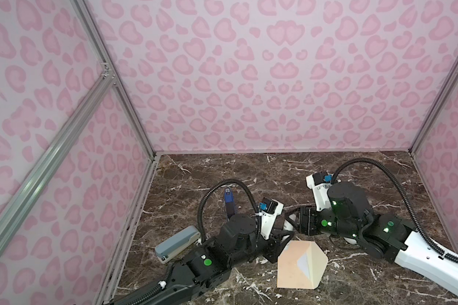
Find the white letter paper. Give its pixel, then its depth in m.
(302, 262), 0.911 m
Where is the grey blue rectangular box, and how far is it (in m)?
(164, 252), 0.876 m
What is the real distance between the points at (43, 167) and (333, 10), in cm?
90.0
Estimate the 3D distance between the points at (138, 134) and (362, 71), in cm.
91.0
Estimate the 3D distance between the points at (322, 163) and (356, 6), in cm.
58.2
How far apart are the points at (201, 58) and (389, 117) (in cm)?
76.7
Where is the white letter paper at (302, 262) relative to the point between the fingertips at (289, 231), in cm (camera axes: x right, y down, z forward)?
5.4, 13.9, 17.8
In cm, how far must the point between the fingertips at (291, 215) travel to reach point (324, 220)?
12.5
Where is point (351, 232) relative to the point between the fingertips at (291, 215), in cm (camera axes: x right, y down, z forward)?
11.2, 1.3, -15.7
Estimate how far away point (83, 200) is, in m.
0.849
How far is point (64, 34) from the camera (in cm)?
76.4
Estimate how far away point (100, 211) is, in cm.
92.8
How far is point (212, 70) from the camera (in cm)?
98.0
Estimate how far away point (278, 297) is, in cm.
84.0
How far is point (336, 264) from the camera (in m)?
0.904
